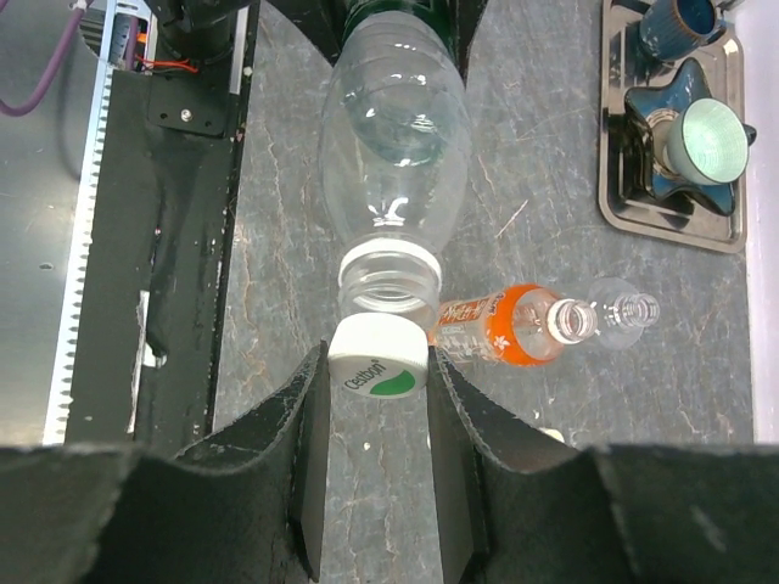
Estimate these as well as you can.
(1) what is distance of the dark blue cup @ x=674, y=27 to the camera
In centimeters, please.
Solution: 61.4cm.
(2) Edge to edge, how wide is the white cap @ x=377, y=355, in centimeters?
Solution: 2.8cm.
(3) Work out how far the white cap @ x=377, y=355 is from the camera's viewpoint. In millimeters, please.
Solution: 131mm.
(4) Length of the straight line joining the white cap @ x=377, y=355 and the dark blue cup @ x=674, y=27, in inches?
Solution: 28.1in.
